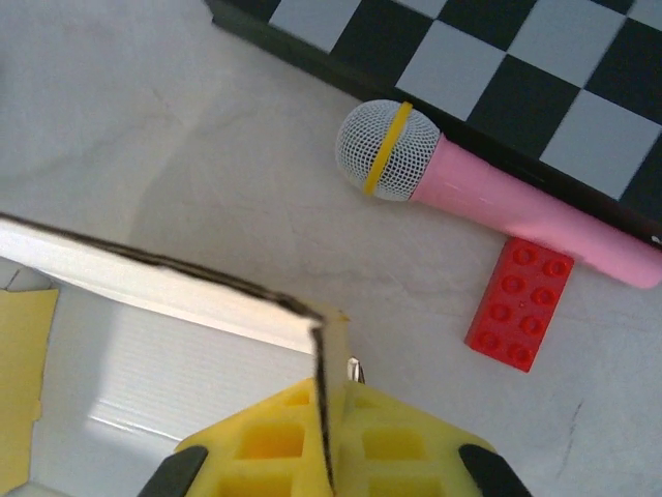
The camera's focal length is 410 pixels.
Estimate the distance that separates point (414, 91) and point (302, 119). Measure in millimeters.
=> 78 millimeters
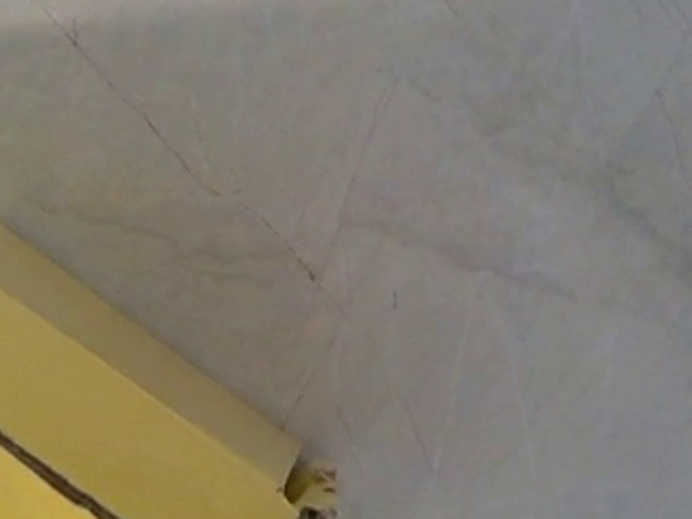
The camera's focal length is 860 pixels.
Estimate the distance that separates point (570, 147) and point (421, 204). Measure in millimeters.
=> 41 millimeters
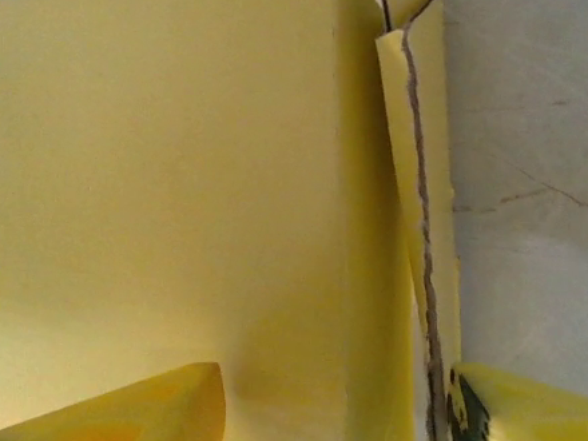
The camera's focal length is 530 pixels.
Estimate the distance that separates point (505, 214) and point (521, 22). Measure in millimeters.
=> 39 millimeters
